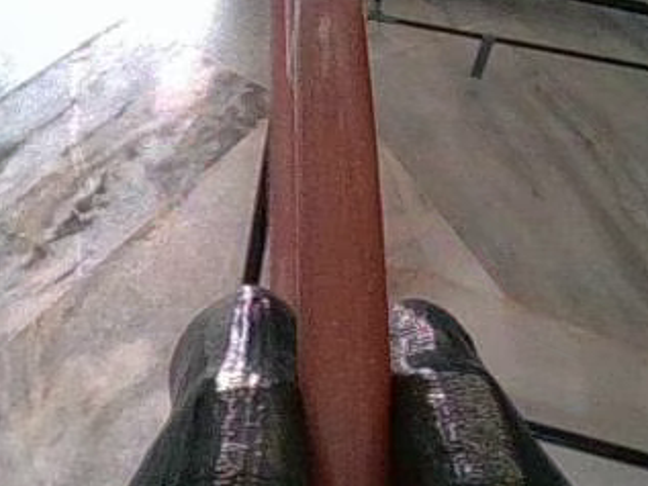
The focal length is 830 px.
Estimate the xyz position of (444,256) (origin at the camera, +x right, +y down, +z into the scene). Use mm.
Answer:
(139, 17, 983)

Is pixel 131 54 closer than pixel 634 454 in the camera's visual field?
No

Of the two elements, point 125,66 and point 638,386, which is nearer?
point 638,386

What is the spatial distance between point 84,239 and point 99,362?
0.164m

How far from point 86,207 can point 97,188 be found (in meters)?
0.029

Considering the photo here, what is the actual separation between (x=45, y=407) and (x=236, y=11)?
651 mm

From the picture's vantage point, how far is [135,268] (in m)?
0.931

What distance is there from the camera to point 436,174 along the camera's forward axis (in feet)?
3.471

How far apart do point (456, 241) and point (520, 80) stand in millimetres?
300

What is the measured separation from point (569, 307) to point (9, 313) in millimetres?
619

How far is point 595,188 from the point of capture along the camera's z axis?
3.503 ft

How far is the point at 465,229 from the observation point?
1009 millimetres

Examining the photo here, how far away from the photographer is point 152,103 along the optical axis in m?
1.087

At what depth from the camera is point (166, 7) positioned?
1202 mm

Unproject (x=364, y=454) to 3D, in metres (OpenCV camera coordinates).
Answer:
(0.003, 0.018, 0.070)

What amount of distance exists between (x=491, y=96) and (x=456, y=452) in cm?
112.4

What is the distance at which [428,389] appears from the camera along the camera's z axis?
0.234 ft

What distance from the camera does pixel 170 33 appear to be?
46.08 inches

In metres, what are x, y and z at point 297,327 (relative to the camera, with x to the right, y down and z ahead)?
(-0.003, 0.008, 0.079)

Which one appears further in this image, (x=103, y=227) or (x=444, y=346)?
(x=103, y=227)

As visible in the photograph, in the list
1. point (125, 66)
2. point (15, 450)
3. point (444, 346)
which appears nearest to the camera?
point (444, 346)

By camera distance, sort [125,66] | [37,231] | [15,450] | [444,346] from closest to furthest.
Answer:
[444,346], [15,450], [37,231], [125,66]

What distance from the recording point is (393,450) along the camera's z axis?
71mm
